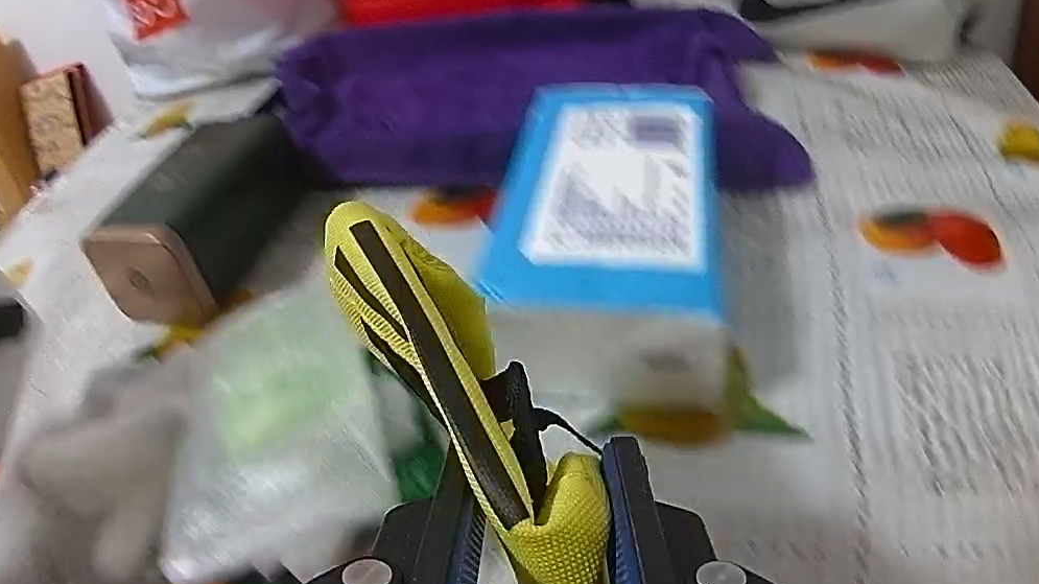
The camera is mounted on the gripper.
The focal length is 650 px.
Prompt: Which is it in the photo: is the blue tissue box seen at (603, 260) to the left or to the right of the purple terry towel seen at (405, 104)?
Response: Right

Prompt: For the purple terry towel seen at (405, 104) to reach the blue tissue box seen at (603, 260), which vertical direction in the image does it need to move?
Response: Down

Prompt: Considering the gripper fingers open to 4.6 cm, is the blue tissue box seen at (603, 260) narrow enough to fit between them?
Response: No

Prompt: Depth check: is the purple terry towel seen at (405, 104) closer to or farther from the camera than the blue tissue box seen at (603, 260) is? Answer closer or farther.
Response: Farther

